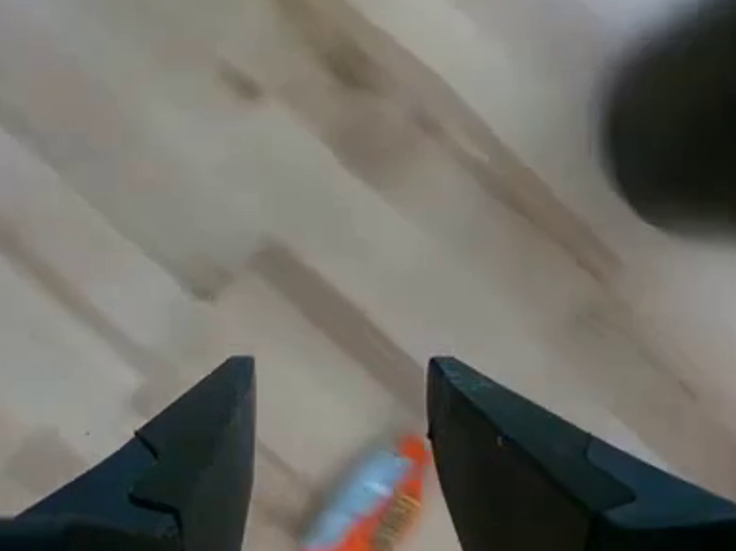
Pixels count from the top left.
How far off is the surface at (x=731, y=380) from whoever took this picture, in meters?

0.314 meters

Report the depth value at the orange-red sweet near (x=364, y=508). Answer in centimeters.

26.7 centimeters

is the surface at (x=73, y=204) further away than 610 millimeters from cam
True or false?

false

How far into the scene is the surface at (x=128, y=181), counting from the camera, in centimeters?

26.3 centimeters

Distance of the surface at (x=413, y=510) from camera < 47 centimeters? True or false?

true

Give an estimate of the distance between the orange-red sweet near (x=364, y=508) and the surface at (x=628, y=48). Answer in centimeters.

24.2 centimeters

